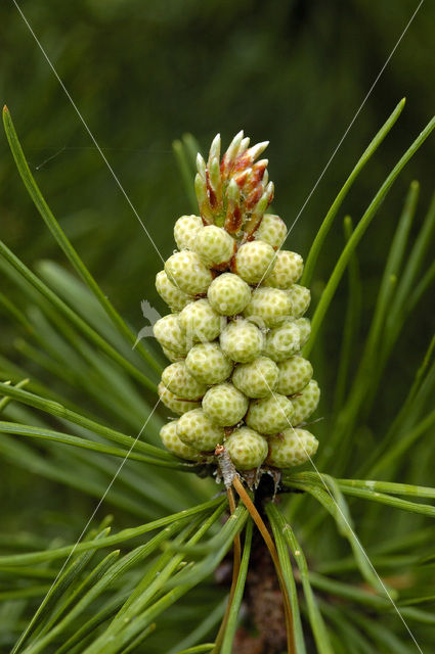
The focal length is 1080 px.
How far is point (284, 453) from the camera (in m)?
0.143
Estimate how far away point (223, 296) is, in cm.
13.5
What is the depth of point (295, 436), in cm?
14.3
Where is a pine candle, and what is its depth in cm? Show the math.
Location: (236, 322)
Edge pixels: (218, 135), (243, 472)
Apparent size = √((243 - 218)² + (472 - 135)²) = 338 px
Real size ≈ 4.4 cm
Distance from the camera = focal length × real size / apparent size = 1080 × 4.4 / 338 = 14.1 cm
